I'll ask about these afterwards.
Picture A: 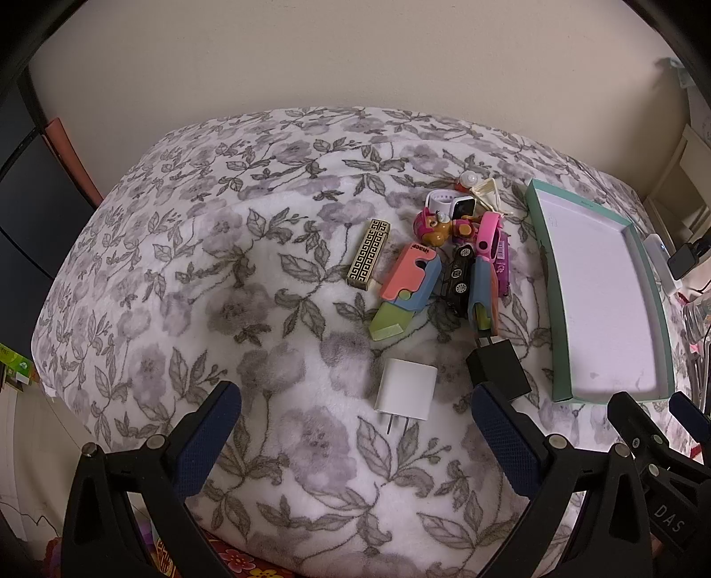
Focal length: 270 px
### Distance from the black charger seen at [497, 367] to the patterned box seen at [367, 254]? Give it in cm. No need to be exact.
16 cm

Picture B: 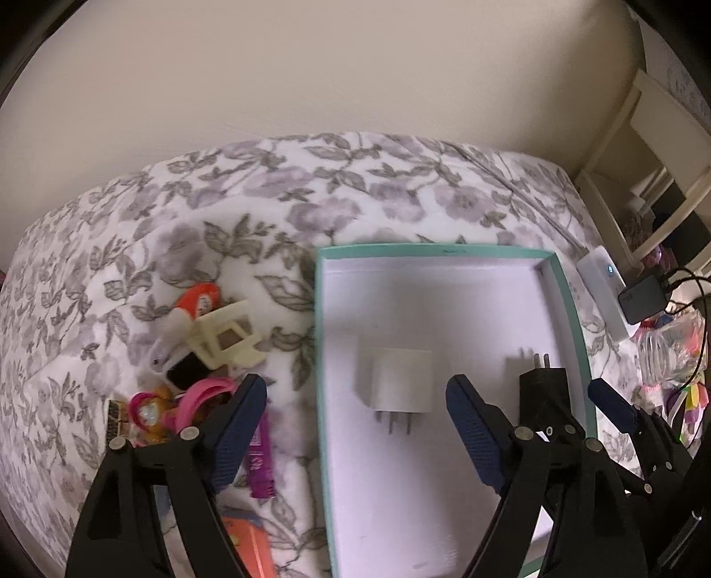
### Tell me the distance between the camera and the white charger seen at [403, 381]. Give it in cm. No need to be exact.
17 cm

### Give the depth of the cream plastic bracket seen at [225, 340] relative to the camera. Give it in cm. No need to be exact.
18 cm

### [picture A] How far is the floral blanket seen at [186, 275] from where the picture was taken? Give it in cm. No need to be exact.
28 cm

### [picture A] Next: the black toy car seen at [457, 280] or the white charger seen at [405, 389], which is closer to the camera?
the white charger

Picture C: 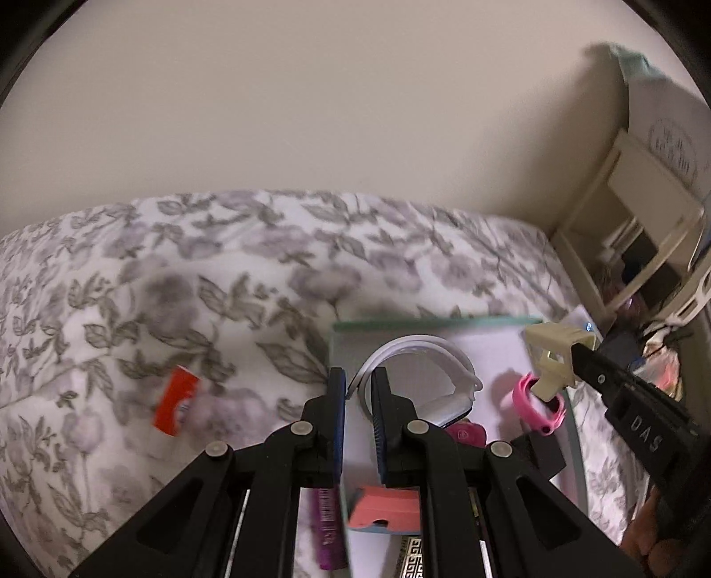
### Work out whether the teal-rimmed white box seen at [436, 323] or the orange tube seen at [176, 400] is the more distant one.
the teal-rimmed white box

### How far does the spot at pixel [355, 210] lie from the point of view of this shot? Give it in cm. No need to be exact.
33 cm

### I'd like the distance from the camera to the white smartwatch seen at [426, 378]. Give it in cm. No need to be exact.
22 cm

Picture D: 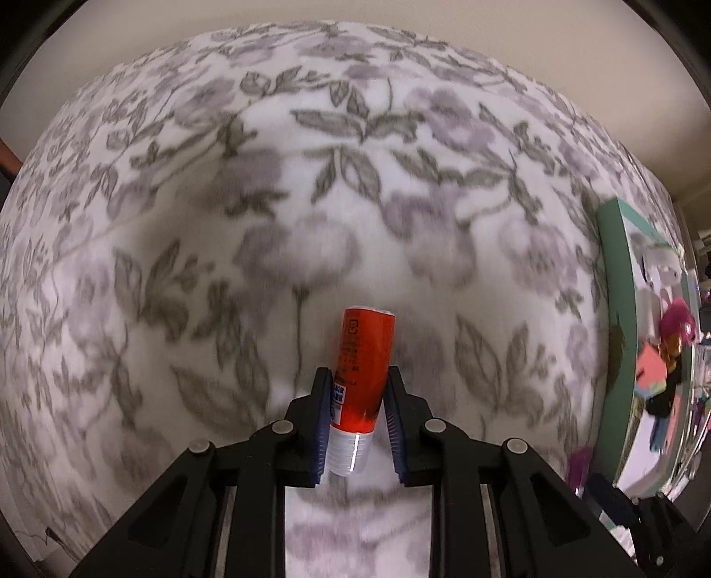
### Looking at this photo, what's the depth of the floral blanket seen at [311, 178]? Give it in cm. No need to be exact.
15 cm

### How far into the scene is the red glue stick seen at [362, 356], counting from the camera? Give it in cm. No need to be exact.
11 cm

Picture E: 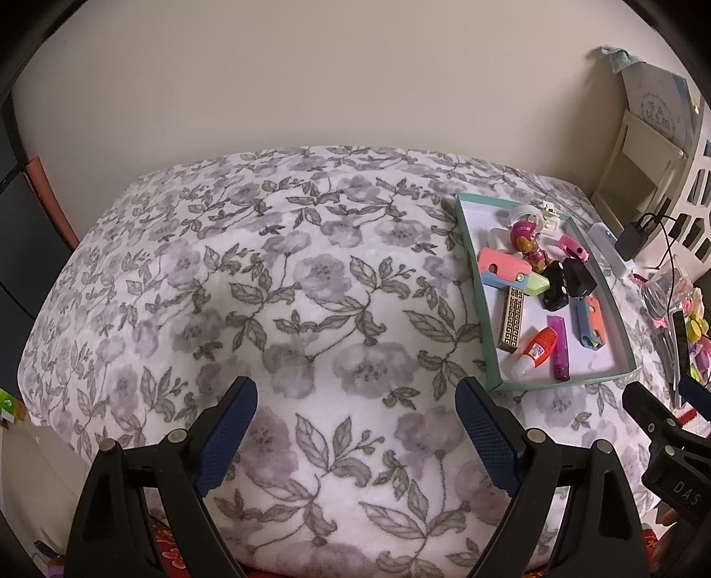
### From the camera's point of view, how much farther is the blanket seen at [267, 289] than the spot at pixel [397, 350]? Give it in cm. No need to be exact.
5 cm

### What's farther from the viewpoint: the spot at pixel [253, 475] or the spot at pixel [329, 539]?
the spot at pixel [253, 475]

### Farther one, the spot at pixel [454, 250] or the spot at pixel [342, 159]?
the spot at pixel [342, 159]

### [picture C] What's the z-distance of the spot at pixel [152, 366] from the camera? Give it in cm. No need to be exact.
18 cm

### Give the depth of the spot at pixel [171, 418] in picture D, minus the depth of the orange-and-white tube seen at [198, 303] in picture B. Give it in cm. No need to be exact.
-7 cm

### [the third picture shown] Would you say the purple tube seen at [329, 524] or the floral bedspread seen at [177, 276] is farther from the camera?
the floral bedspread

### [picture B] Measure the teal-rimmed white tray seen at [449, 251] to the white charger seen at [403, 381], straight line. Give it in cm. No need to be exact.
12 cm

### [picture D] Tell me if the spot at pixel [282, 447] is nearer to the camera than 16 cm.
yes

